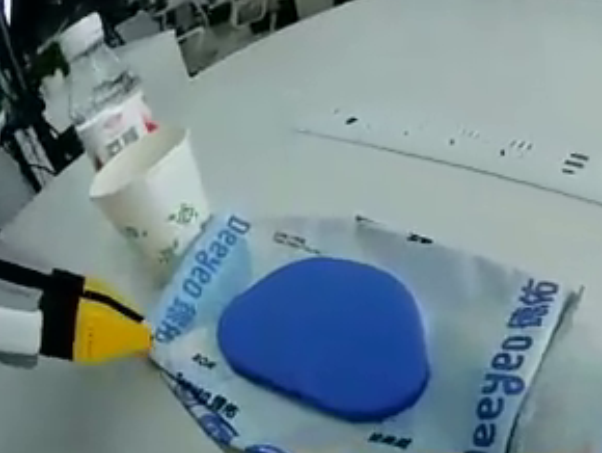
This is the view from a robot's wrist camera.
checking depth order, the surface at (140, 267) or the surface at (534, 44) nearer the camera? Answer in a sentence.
For the surface at (140, 267) versus the surface at (534, 44), closer to the camera is the surface at (140, 267).
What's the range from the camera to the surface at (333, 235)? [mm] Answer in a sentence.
The camera is separated from the surface at (333, 235) by 254 mm.
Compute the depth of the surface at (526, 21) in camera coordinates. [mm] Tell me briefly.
The depth of the surface at (526, 21) is 530 mm.
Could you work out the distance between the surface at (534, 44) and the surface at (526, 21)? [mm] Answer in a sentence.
A straight line from the surface at (534, 44) to the surface at (526, 21) would be 127 mm long.
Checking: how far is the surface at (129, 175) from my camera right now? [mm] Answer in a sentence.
Measured from the camera, the surface at (129, 175) is 293 mm away.
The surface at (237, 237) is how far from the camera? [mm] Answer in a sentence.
The camera is separated from the surface at (237, 237) by 276 mm.
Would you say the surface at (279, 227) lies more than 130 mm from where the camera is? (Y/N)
Y.
